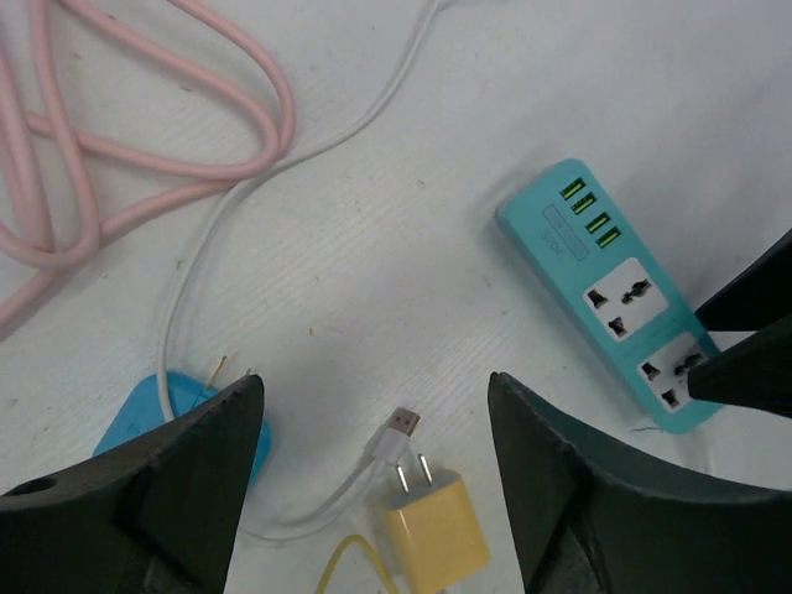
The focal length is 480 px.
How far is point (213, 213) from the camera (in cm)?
23.4
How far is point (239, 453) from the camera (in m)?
0.123
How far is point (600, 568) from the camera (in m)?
0.070
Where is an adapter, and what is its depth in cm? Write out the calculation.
Location: (562, 222)
Endpoints: (532, 183), (712, 413)
Apparent span = sqrt((712 - 532)^2 + (413 - 183)^2) = 292 px
True span ≈ 15.7 cm
Distance = focal length * true span / apparent span = 480 * 15.7 / 292 = 25.8 cm
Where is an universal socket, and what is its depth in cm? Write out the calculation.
Location: (625, 300)
Endpoints: (607, 275), (644, 324)
Apparent span = sqrt((644 - 607)^2 + (324 - 275)^2) = 61 px
True span ≈ 3.4 cm
Distance = focal length * true span / apparent span = 480 * 3.4 / 61 = 26.8 cm
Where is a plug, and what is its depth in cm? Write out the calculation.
Location: (433, 526)
Endpoints: (390, 538), (472, 506)
Apparent span = sqrt((472 - 390)^2 + (538 - 506)^2) = 88 px
True span ≈ 4.1 cm
Distance = focal length * true span / apparent span = 480 * 4.1 / 88 = 22.4 cm
